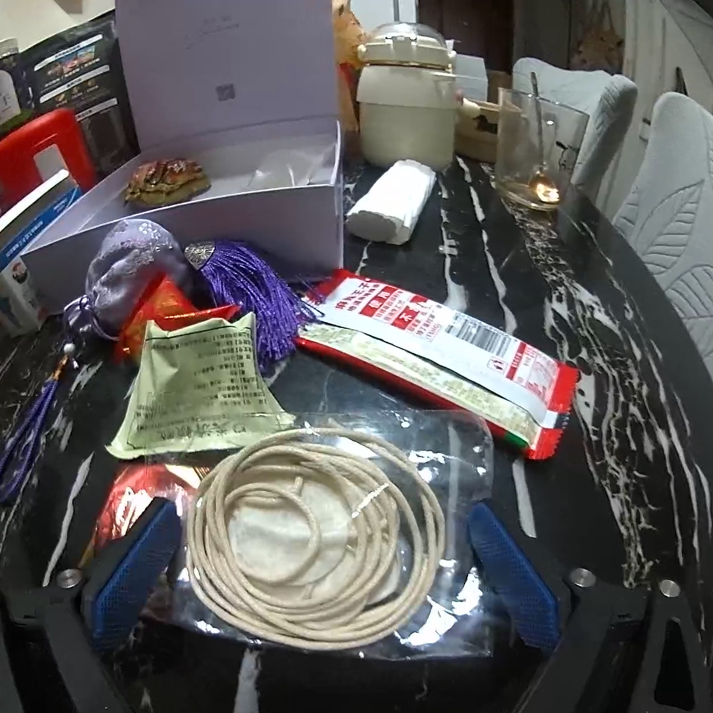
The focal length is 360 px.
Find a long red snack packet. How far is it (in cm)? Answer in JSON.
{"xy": [438, 361], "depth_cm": 14.3}
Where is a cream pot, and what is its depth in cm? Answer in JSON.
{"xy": [405, 121], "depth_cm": 24.7}
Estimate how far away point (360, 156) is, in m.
0.318
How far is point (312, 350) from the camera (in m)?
0.162
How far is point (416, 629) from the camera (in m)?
0.093
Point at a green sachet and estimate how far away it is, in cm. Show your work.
Location: (199, 396)
Endpoints: (191, 324), (202, 452)
Size in the image = √((202 - 191)² + (452 - 324)²) = 128 px
Real size ≈ 4.8 cm
Depth = focal length · real size / size in the image = 360 · 4.8 / 128 = 13.5 cm
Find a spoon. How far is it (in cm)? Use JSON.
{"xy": [544, 185], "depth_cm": 23.7}
